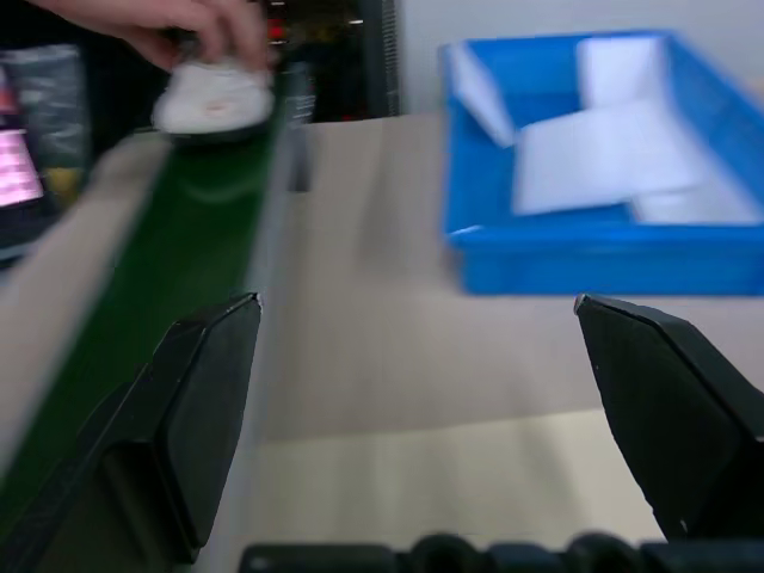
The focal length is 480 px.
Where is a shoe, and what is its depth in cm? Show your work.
Pixel: (216, 96)
Opposite edges: (159, 99), (271, 91)
Apparent span = √((271 - 159)² + (99 - 91)²) = 112 px
Actual span ≈ 7.5 cm
Distance from the camera = focal length · actual span / apparent span = 480 · 7.5 / 112 = 32.1 cm
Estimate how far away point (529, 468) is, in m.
0.24
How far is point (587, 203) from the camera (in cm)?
35.6
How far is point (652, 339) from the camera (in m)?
0.08
